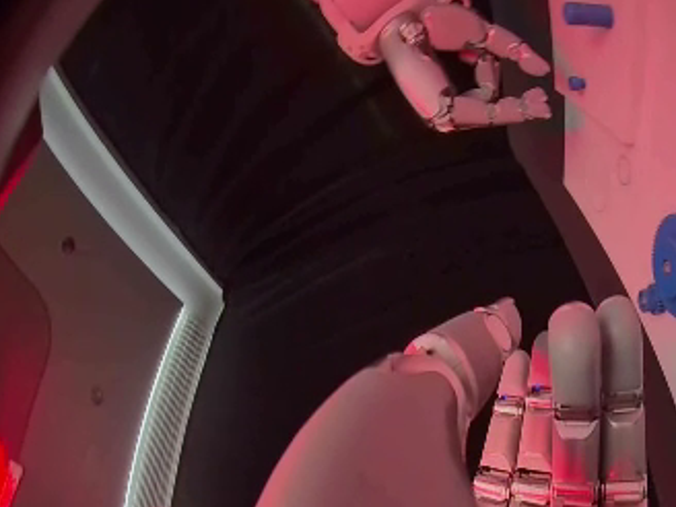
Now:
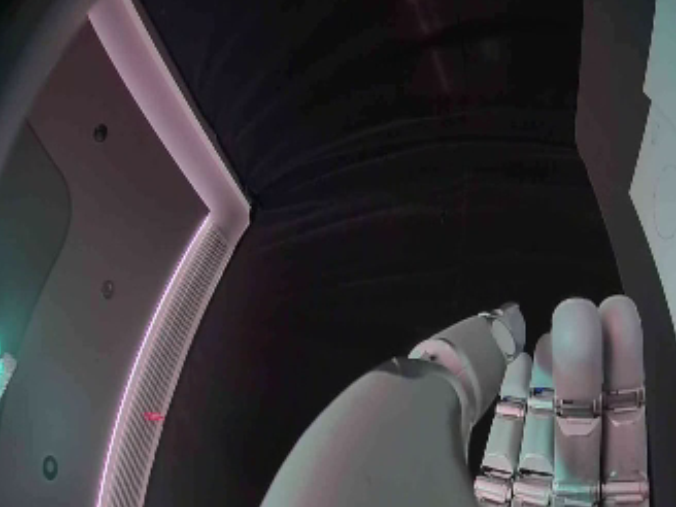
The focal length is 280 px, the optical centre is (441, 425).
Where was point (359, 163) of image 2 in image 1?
[319, 226]
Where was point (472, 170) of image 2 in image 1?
[425, 204]
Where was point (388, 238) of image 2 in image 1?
[357, 289]
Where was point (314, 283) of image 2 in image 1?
[294, 349]
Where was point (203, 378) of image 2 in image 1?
[200, 464]
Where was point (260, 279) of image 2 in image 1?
[242, 357]
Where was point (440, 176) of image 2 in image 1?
[396, 219]
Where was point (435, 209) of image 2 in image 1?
[397, 250]
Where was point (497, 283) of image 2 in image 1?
[466, 303]
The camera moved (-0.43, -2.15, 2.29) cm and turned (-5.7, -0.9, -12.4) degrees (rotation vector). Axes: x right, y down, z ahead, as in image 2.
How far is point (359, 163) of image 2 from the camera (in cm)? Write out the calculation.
Match in image 1: (319, 226)
Lens distortion: too large to triangulate
Estimated depth ≈ 109.8 cm
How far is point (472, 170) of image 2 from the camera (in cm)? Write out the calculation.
Match in image 1: (425, 204)
Lens distortion: too large to triangulate
Estimated depth ≈ 88.7 cm
